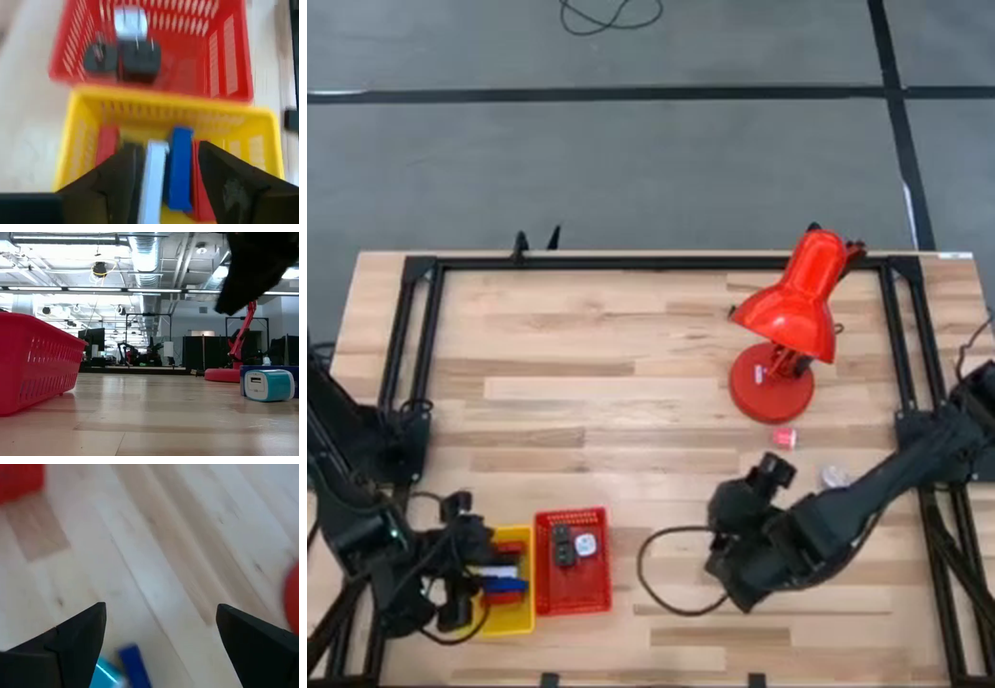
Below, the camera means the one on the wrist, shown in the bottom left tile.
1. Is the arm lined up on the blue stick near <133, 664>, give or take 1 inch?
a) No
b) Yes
a
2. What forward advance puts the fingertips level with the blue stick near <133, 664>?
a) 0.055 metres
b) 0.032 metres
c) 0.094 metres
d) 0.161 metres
b
